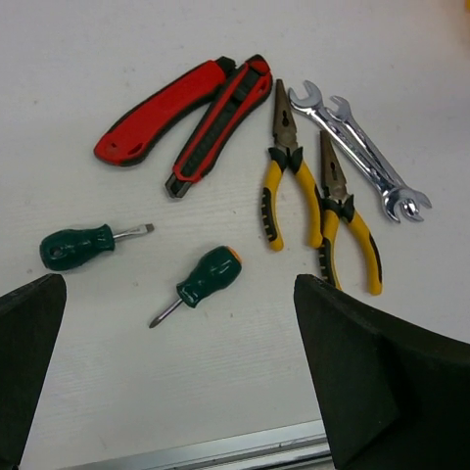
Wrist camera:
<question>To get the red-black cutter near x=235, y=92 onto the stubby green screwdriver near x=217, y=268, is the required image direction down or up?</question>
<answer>Down</answer>
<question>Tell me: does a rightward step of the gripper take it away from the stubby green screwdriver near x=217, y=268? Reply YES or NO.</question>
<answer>NO</answer>
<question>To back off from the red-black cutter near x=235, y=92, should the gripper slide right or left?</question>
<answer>Left</answer>
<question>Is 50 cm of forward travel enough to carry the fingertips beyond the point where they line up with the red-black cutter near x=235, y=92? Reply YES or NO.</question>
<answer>YES</answer>
